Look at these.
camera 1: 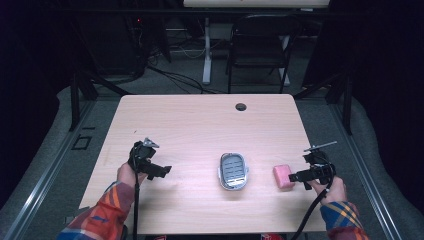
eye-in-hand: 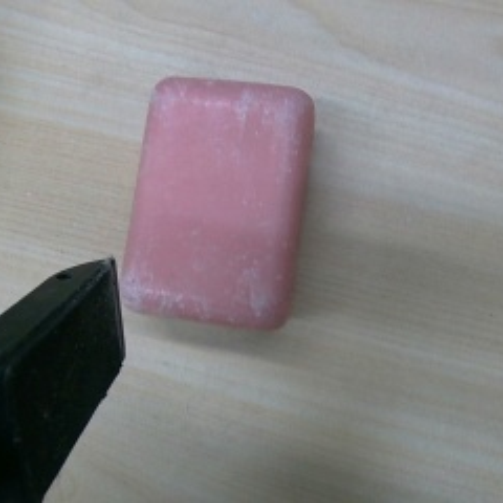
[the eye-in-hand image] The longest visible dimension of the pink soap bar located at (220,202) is 0.075 metres.
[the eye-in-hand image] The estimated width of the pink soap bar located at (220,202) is 0.053 metres.
